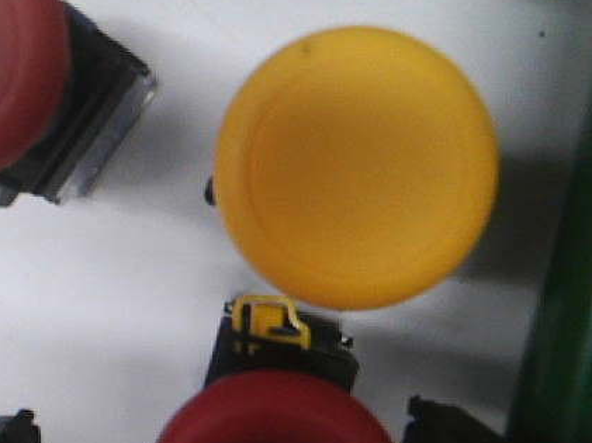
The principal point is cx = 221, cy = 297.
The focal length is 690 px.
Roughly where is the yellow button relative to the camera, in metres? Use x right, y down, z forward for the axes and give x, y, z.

[0.018, -0.018, 0.092]

